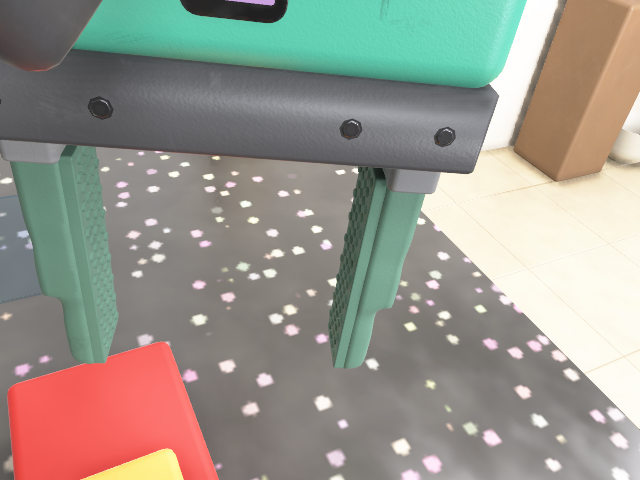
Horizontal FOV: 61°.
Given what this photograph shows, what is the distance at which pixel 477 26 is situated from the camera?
0.10 meters

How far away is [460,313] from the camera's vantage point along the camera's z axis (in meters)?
0.38

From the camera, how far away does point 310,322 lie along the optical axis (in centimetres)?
35.9

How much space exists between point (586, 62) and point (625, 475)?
210.8 cm

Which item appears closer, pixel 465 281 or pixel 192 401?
pixel 192 401

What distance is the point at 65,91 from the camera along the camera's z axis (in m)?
0.10

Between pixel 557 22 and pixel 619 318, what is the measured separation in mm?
1218

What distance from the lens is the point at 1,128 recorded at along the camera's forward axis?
10.9cm

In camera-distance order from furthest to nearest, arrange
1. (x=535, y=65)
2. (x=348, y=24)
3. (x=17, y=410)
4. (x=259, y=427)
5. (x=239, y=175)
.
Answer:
(x=535, y=65) > (x=239, y=175) > (x=259, y=427) > (x=17, y=410) > (x=348, y=24)

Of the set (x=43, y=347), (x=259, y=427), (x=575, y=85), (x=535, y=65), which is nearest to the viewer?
(x=259, y=427)

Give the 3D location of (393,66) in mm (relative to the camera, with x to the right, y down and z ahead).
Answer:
(14, -34, 107)

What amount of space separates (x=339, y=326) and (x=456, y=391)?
18.0 centimetres

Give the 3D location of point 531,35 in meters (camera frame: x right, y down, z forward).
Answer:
(0.840, -0.812, 2.170)

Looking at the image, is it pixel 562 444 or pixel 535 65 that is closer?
pixel 562 444

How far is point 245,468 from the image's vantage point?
0.28 m

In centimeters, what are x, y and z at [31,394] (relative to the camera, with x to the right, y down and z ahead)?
(-13.0, 7.0, 24.7)

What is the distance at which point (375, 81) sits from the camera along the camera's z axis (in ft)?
0.36

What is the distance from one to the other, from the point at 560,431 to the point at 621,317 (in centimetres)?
161.6

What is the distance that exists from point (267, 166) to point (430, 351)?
0.24 m

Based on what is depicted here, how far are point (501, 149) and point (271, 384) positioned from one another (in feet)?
7.86

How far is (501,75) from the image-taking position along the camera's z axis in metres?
2.23

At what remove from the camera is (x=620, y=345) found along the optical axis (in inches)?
63.53

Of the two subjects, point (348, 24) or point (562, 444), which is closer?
point (348, 24)
